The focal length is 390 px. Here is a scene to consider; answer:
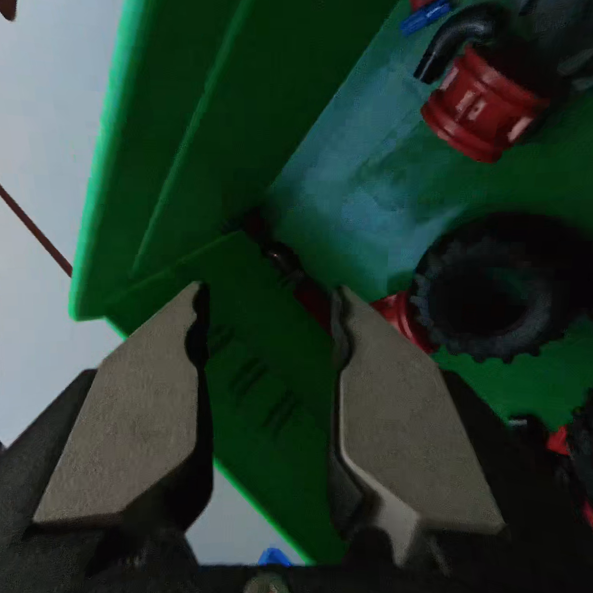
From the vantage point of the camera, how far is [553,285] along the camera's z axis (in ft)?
0.449

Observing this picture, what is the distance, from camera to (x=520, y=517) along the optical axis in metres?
0.063

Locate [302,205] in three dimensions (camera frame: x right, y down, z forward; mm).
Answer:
(2, -44, 199)

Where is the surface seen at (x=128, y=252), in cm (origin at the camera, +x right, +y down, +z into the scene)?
(-6.4, -1.6, 14.6)

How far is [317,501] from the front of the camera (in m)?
0.166

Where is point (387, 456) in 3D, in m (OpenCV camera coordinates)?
(0.016, 0.030, 0.072)

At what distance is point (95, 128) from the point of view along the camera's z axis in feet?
0.811

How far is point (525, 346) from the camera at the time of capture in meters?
0.149

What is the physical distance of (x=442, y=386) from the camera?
0.292 ft

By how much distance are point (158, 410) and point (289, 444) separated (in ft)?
0.346

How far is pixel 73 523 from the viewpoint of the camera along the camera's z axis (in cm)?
5.7

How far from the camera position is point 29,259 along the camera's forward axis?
0.388 m

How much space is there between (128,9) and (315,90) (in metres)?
0.086

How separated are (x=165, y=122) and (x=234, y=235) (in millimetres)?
106

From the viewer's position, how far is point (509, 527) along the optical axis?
0.202ft

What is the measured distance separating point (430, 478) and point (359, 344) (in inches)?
1.55
